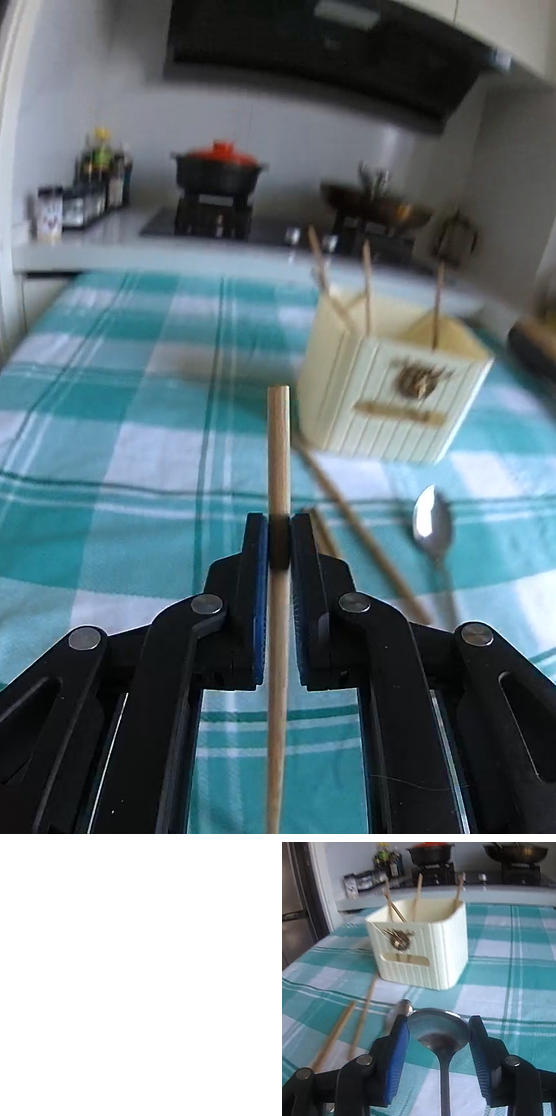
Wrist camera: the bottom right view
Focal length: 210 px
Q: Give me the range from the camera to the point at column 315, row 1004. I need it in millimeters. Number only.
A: 387
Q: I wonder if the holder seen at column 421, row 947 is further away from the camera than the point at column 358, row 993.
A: no
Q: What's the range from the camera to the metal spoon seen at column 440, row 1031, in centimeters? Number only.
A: 12.9
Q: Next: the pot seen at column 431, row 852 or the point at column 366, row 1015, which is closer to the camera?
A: point at column 366, row 1015
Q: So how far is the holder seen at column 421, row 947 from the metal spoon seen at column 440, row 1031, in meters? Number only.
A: 0.214
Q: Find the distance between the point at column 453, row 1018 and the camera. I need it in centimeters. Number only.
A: 13.1
